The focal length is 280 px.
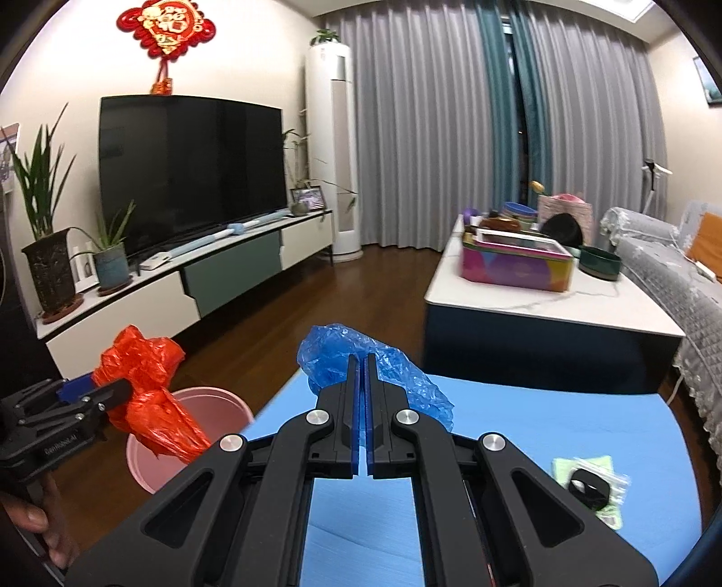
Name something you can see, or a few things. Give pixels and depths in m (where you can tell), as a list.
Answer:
- black ring (591, 487)
- blue plastic bag (387, 370): 0.129 m
- pink bin (216, 414): 0.453 m
- colourful box (515, 262): 0.478 m

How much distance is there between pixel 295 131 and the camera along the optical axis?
5.875 feet

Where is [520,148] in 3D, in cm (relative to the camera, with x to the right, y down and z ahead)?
(126.2, -116.6, 169.3)

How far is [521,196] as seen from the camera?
6.054ft

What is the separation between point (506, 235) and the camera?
544 mm

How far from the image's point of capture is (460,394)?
382mm

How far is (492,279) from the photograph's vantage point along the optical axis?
1.669 ft

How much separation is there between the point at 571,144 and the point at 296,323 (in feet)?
7.719

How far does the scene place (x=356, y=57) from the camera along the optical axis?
67.63 inches

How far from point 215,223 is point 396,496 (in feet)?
4.161

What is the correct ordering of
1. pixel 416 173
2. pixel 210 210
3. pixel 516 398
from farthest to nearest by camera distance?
pixel 416 173 → pixel 210 210 → pixel 516 398

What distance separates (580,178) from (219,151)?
8.060ft

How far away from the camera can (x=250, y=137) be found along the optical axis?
47.25 inches

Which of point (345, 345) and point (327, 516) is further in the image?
point (327, 516)

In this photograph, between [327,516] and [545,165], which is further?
[545,165]

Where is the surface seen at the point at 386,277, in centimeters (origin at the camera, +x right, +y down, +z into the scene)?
(16.3, -11.5, 172.9)

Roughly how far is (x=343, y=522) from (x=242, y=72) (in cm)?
200.1

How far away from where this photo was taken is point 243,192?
4.128ft
